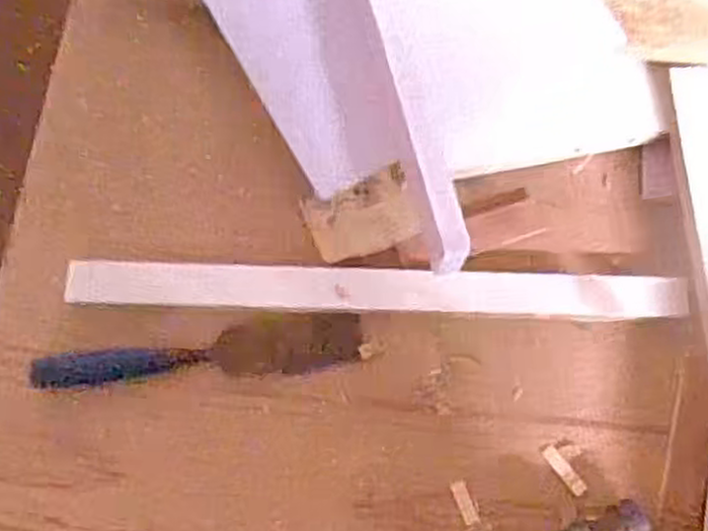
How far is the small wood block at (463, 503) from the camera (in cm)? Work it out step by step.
Edge pixels: (457, 480), (474, 524)
True span ≈ 3.6 cm
Span in pixels = √((474 - 457)² + (524 - 480)²) = 47 px
Focal length ≈ 770 px
Depth = focal length · true span / span in pixels = 770 · 3.6 / 47 = 59.0 cm
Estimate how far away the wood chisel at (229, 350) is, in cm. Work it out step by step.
Edge pixels: (29, 364), (365, 342)
True span ≈ 26.0 cm
Span in pixels = √((365 - 29)² + (364 - 342)²) = 337 px
Depth = focal length · true span / span in pixels = 770 · 26.0 / 337 = 59.4 cm
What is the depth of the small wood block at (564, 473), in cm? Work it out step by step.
Edge pixels: (545, 446), (583, 495)
True span ≈ 4.7 cm
Span in pixels = √((583 - 545)² + (495 - 446)²) = 62 px
Depth = focal length · true span / span in pixels = 770 · 4.7 / 62 = 58.4 cm
